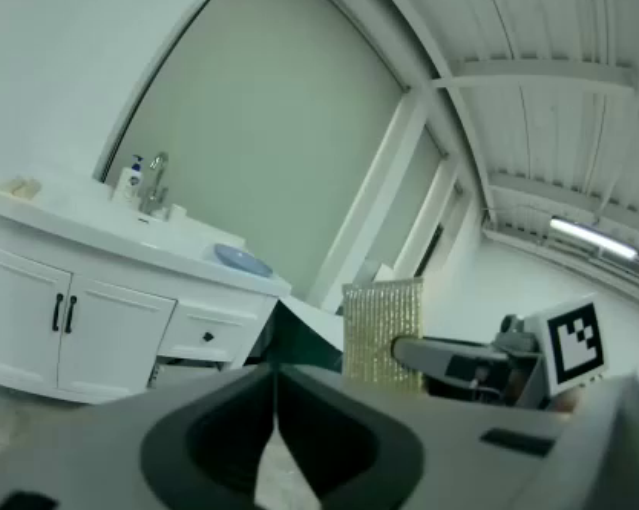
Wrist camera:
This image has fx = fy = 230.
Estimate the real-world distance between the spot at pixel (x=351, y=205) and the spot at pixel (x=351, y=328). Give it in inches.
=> 64in
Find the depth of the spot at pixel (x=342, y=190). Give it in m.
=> 1.68m
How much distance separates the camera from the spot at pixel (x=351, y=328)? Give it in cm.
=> 25cm
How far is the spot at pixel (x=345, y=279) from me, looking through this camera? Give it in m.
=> 1.79m
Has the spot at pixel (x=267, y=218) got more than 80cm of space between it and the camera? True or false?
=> true
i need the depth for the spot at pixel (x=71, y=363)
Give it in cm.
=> 40cm
